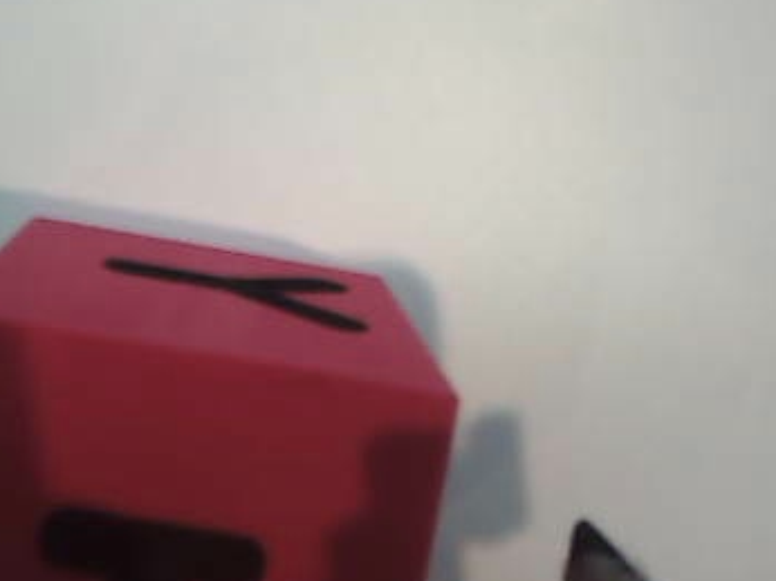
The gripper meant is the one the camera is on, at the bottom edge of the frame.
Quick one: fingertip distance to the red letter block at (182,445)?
11 mm

